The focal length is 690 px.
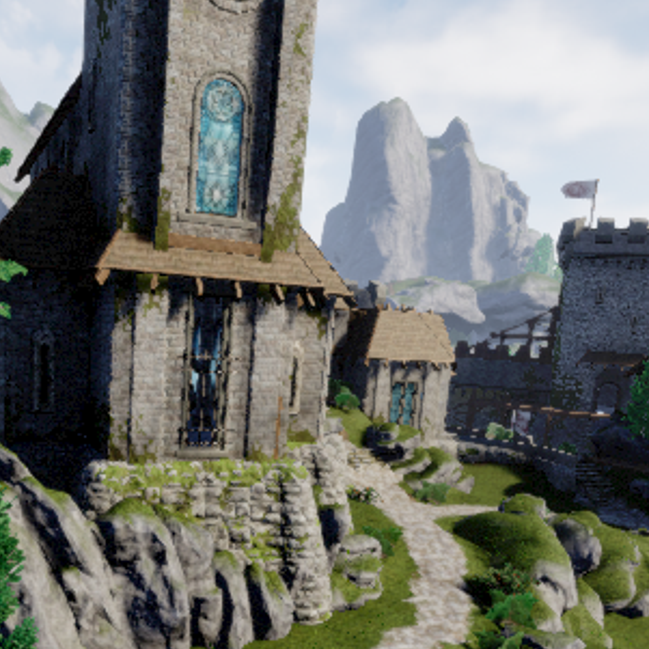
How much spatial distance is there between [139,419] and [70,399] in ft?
11.6

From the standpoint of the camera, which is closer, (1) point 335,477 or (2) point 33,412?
(2) point 33,412

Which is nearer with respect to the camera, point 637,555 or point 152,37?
point 152,37

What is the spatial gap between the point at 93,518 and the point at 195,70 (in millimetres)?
13038

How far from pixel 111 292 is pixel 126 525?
22.1 feet

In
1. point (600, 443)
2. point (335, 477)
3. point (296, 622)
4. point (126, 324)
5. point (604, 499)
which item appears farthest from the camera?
point (600, 443)

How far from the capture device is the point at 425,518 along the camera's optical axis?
33.5 metres

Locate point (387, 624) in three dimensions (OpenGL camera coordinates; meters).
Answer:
(2.08, -9.98, -21.97)

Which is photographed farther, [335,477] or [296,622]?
[335,477]

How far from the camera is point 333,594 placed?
22.6 m

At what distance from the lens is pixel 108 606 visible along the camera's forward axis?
1705 centimetres

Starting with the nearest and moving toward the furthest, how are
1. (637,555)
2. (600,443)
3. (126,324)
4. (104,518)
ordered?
1. (104,518)
2. (126,324)
3. (637,555)
4. (600,443)

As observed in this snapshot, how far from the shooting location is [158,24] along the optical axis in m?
20.3

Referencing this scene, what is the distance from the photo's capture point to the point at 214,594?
62.4ft

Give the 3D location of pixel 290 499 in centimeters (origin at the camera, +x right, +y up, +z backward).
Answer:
(-113, -571, -2170)

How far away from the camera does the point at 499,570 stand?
25452 millimetres

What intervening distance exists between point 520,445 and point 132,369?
36.1 meters

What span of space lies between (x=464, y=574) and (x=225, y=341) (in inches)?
545

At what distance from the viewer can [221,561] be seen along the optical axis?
1999 cm

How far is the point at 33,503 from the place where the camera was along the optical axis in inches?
674

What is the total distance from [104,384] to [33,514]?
15.0ft

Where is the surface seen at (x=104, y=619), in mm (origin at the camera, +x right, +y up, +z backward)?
(-5920, -7999, -17027)

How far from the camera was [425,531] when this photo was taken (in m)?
31.0
